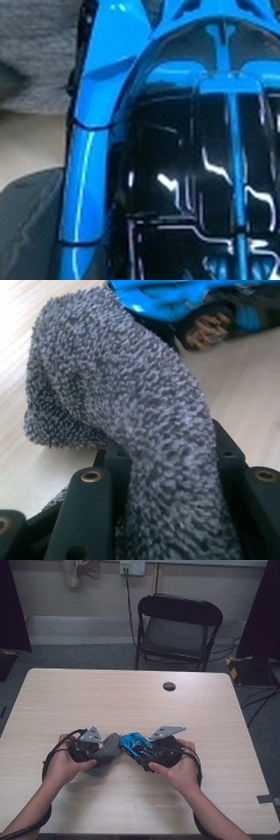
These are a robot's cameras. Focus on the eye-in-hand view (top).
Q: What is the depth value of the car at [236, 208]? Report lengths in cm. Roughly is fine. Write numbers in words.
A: Seven centimetres
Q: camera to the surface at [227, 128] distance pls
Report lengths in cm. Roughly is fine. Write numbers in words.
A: Eight centimetres
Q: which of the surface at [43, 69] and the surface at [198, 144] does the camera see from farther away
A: The surface at [43, 69]
